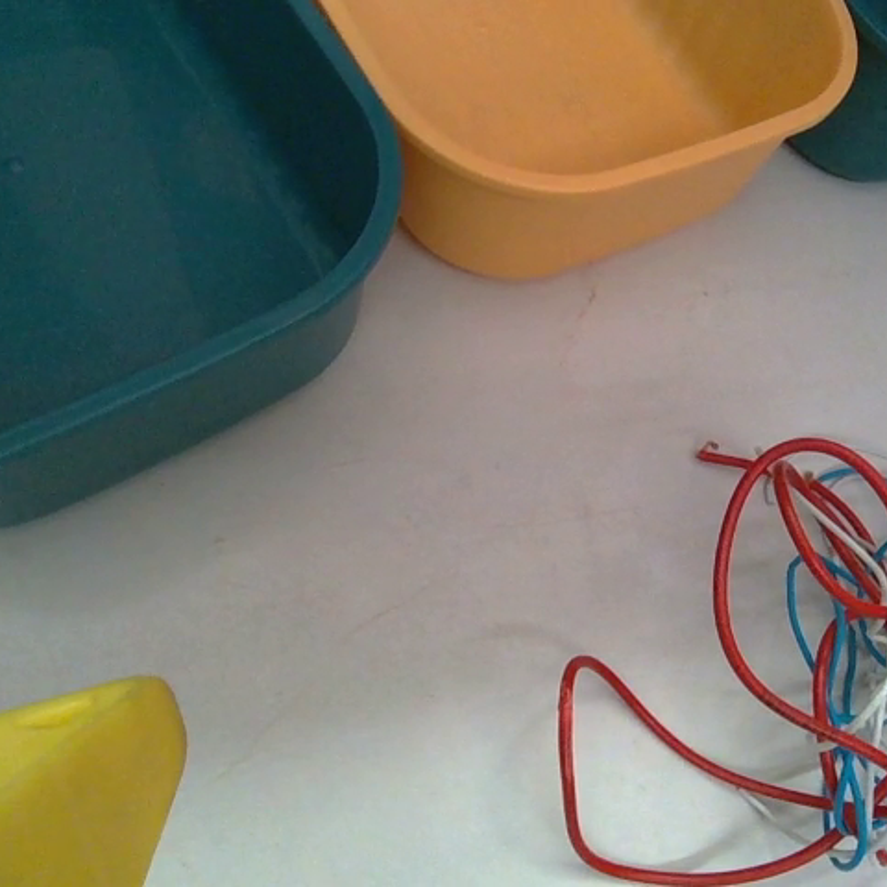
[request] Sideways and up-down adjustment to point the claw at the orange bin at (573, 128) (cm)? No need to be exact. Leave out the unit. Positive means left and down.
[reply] [-1, -6]
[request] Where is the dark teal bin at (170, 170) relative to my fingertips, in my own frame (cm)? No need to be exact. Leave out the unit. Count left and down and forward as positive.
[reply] [12, -5, 18]
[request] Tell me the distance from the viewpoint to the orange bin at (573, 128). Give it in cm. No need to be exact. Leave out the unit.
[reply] 28
